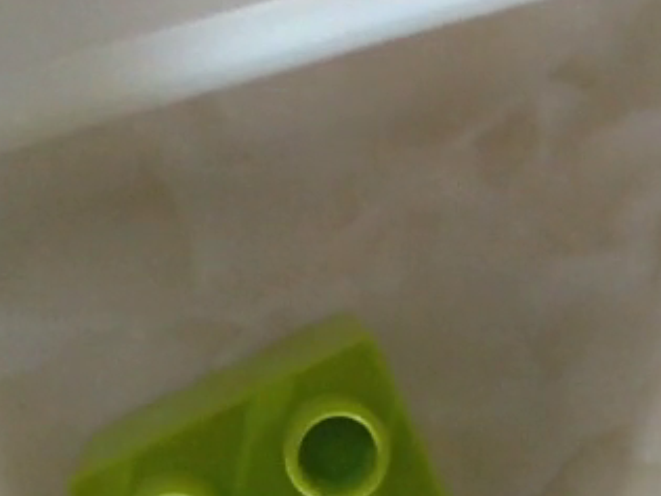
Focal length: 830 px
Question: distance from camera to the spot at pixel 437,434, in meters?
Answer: 0.097

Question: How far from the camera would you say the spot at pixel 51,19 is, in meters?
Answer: 0.089

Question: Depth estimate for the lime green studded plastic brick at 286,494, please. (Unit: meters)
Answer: 0.075

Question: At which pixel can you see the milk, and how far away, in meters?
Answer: Not in view.

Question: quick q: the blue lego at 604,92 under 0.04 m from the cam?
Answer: Blue lego not found.

